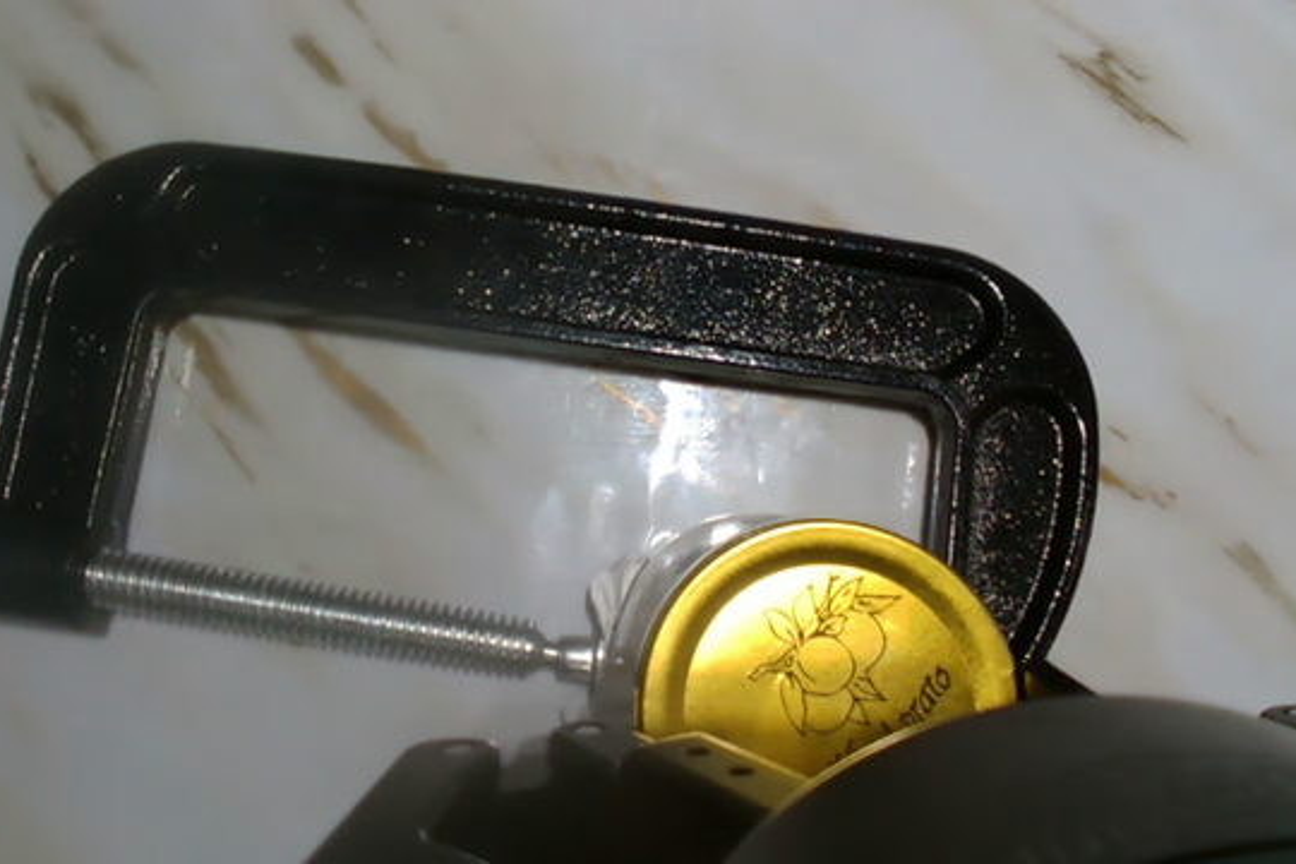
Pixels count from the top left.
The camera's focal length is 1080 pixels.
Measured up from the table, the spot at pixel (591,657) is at 0.7 inches.
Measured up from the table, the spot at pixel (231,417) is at 0.0 inches.
